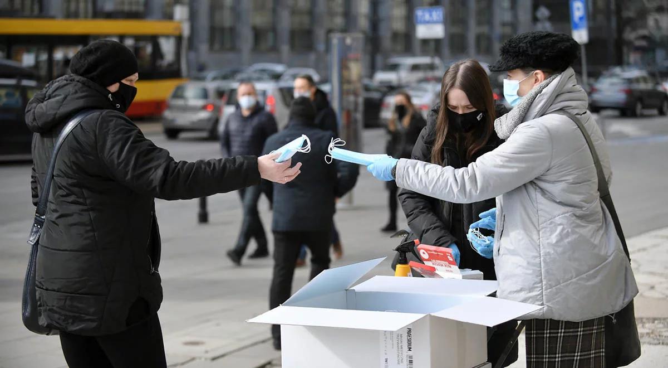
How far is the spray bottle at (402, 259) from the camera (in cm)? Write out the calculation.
Edges: (407, 240), (405, 276)
Real size ~ 14.4 cm
Size in the image = sqrt((407 - 405)**2 + (276 - 240)**2) = 36 px
Focal length ~ 900 px
Distance from the camera = focal length * real size / size in the image = 900 * 14.4 / 36 = 360.0 cm
